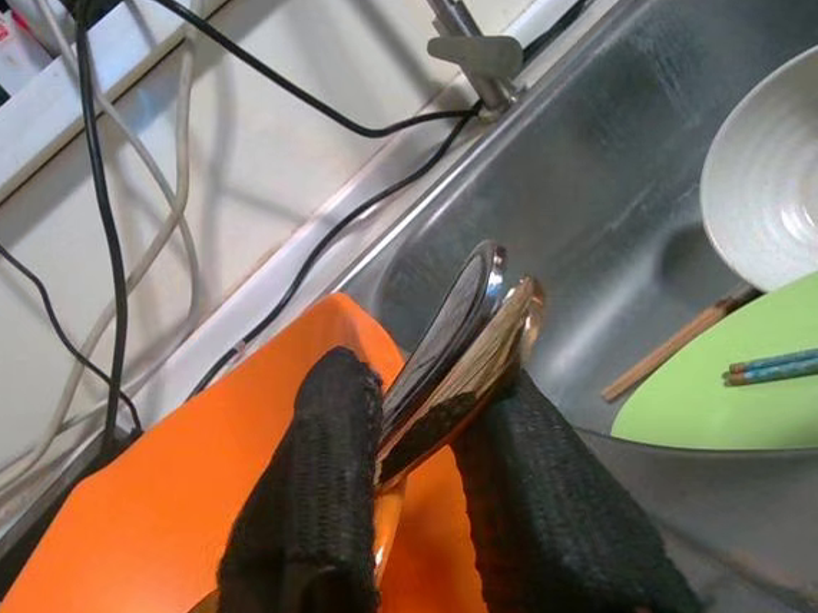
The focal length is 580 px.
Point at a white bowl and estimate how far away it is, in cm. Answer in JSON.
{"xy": [758, 182], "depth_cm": 38.1}
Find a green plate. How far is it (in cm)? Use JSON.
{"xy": [682, 407], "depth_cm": 34.3}
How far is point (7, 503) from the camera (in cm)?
44.5
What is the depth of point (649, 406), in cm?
36.0
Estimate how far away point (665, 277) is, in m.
0.447
